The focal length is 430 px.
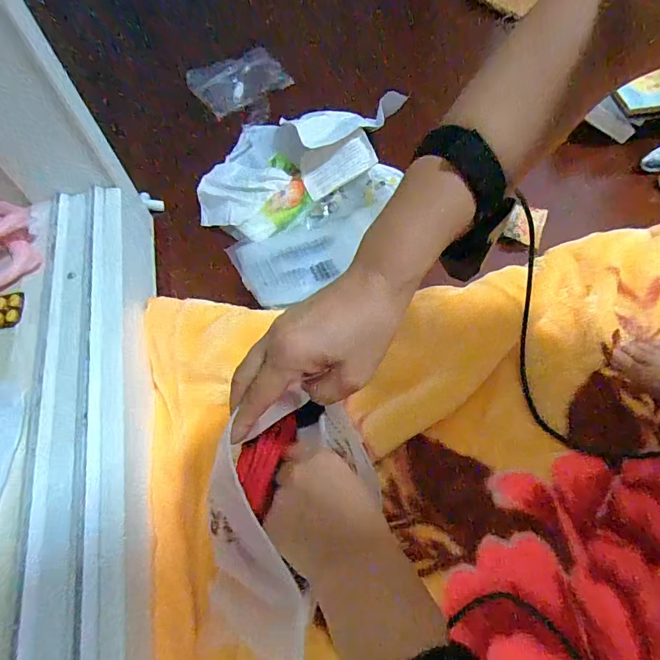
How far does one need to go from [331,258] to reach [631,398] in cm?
38.7

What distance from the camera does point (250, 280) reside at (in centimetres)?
57.2

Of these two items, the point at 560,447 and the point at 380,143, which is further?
the point at 380,143

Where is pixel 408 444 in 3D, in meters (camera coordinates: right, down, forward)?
(0.077, 0.111, 0.410)

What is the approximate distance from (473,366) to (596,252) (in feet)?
0.71

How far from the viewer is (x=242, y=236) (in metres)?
0.63

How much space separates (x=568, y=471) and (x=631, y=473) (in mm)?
54

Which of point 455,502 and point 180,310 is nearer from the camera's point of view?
point 455,502

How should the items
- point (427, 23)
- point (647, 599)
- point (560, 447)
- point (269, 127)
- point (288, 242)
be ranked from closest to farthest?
point (647, 599) → point (560, 447) → point (427, 23) → point (288, 242) → point (269, 127)

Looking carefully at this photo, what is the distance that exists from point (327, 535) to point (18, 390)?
0.32 m

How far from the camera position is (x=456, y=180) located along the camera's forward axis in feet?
0.84

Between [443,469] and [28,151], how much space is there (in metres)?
0.57

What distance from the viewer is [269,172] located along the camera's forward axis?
638 mm

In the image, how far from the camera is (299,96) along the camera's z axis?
2.867 feet

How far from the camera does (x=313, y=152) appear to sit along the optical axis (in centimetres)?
61.2

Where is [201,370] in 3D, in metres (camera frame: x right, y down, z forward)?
(-0.135, 0.044, 0.479)

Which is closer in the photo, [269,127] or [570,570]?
[570,570]

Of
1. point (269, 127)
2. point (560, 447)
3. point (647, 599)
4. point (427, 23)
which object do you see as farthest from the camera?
point (269, 127)

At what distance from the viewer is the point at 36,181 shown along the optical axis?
0.56 metres

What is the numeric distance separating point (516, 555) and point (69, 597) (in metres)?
0.34

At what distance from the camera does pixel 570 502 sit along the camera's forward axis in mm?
367

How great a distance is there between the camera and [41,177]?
1.809 ft

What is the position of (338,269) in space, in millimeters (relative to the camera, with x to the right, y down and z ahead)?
(14, -79, 568)
